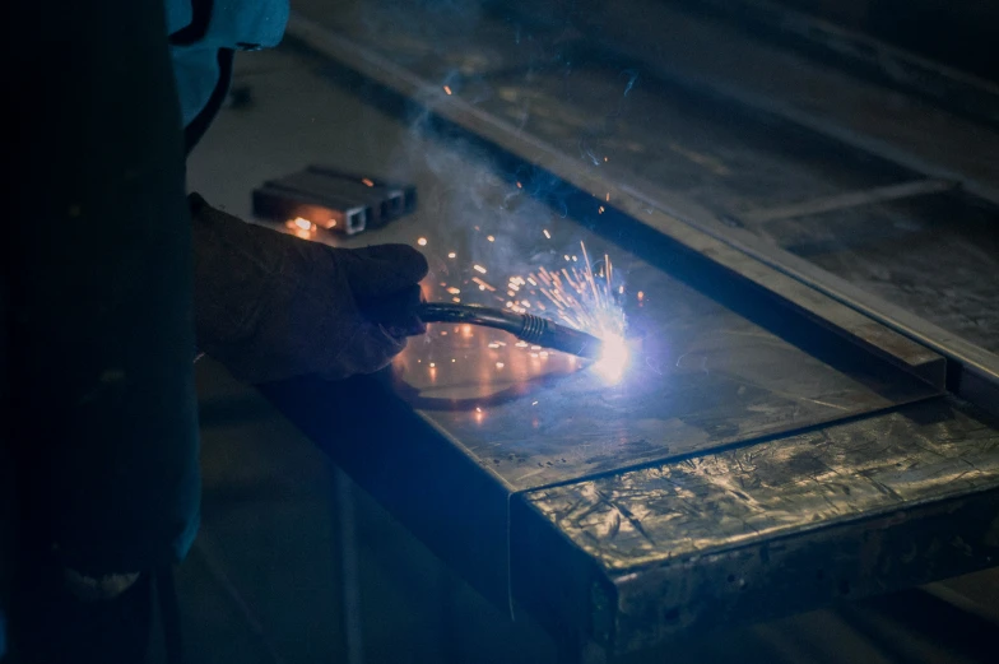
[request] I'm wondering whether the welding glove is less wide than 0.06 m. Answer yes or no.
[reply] No.
